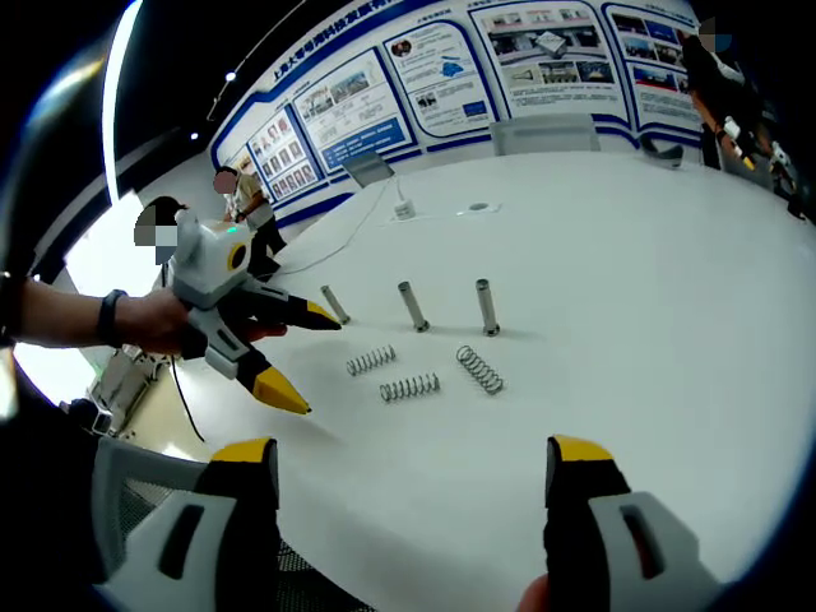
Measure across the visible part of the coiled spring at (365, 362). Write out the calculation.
Real size ~ 5.3 cm
Endpoints: (349, 369), (395, 350)
Apparent size = sqrt((395 - 349)**2 + (369 - 350)**2) = 50 px
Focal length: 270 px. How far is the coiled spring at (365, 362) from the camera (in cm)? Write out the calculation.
Depth = focal length * real size / apparent size = 270 * 5.3 / 50 = 28.6 cm
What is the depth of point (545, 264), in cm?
30.0
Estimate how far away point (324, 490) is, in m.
0.18
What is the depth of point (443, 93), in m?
1.57
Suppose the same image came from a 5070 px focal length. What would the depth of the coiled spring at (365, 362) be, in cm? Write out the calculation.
Depth = focal length * real size / apparent size = 5070 * 5.3 / 50 = 537.4 cm
